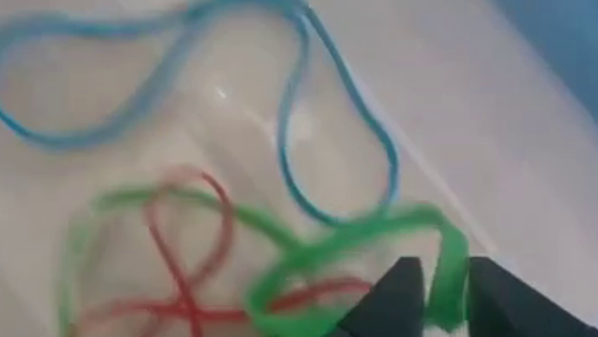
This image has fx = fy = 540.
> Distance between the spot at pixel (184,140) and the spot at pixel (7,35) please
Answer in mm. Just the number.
53
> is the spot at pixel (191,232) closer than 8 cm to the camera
No
